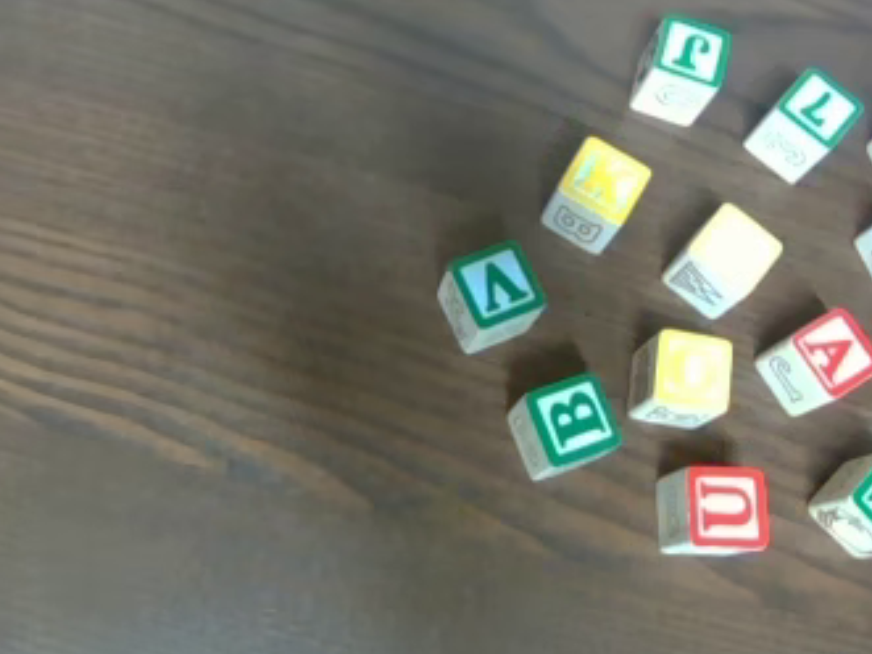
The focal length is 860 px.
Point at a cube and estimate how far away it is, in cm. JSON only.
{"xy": [804, 127], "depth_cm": 36.2}
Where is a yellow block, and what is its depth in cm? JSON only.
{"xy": [604, 180], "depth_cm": 34.6}
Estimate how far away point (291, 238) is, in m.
0.36
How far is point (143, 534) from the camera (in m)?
0.33
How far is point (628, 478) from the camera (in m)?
0.35
